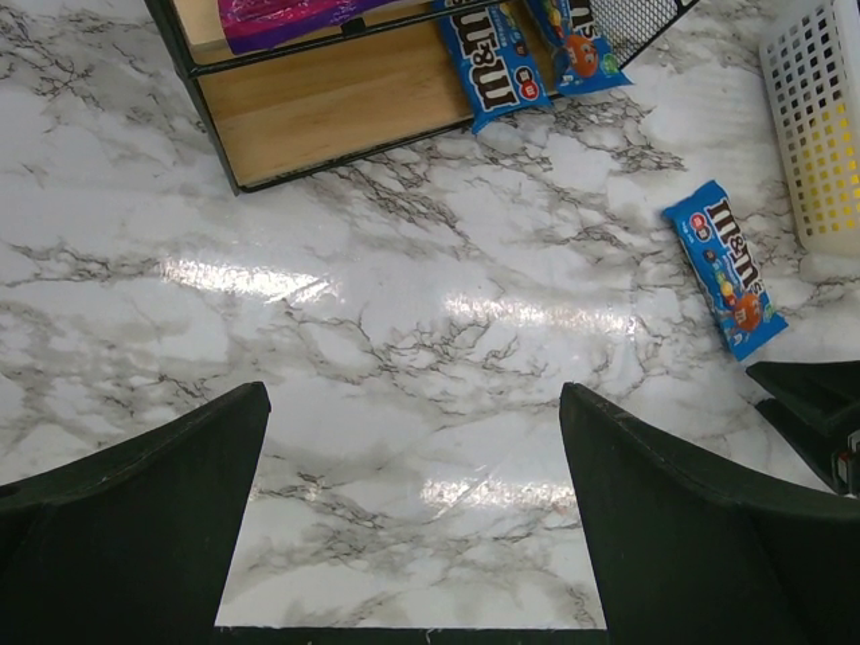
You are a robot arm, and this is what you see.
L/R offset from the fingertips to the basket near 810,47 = 29 centimetres to the right
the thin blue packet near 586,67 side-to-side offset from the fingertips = 12 centimetres to the right
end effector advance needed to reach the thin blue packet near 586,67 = 30 centimetres
